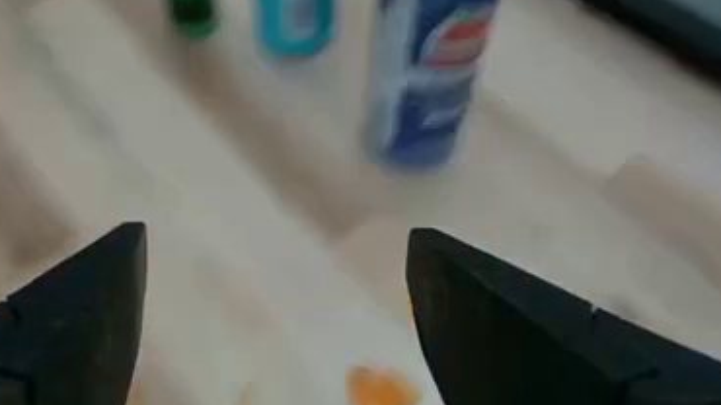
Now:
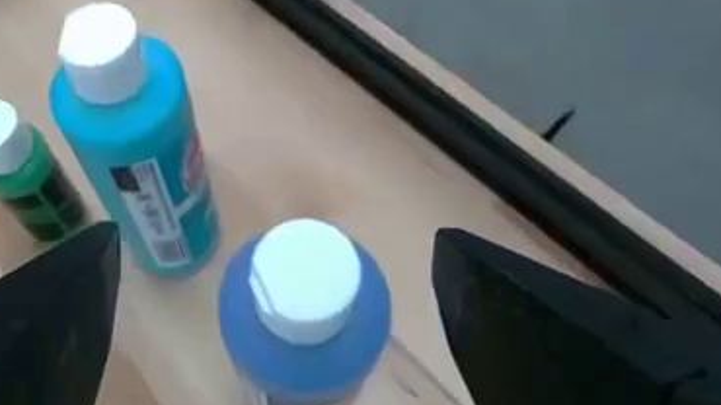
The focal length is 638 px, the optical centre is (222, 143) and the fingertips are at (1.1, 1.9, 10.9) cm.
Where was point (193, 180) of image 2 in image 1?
out of view
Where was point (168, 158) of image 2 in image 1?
out of view
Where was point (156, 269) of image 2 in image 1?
[282, 47]
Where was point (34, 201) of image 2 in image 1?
out of view
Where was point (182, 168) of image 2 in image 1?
out of view
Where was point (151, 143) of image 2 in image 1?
out of view
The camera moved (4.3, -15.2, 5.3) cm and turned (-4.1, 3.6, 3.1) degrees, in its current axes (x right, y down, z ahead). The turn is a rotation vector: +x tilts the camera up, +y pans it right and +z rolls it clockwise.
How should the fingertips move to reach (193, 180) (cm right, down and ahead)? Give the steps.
Match in image 1: out of view, so can't triangulate
Depth ≈ 26.7 cm
Right of the camera = (x − centre x) × depth ÷ focal length = (193 − 222) × 26.7 ÷ 638 = -1.2 cm
Down from the camera = (y − centre y) × depth ÷ focal length = (180 − 143) × 26.7 ÷ 638 = 1.5 cm
Offset = (right, down, depth) − fingertips = (-1.2, 1.5, 26.7) − (1.1, 1.9, 10.9) = (-2.3, -0.4, 15.8) cm
Between the fingers? no
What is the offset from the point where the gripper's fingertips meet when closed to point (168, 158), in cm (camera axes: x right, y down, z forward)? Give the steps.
Match in image 1: out of view, so can't triangulate
Depth ≈ 23.9 cm
Right of the camera = (x − centre x) × depth ÷ focal length = (168 − 222) × 23.9 ÷ 638 = -2.0 cm
Down from the camera = (y − centre y) × depth ÷ focal length = (158 − 143) × 23.9 ÷ 638 = 0.6 cm
Offset = (right, down, depth) − fingertips = (-2.0, 0.6, 23.9) − (1.1, 1.9, 10.9) = (-3.1, -1.3, 13.0) cm
Between the fingers? no
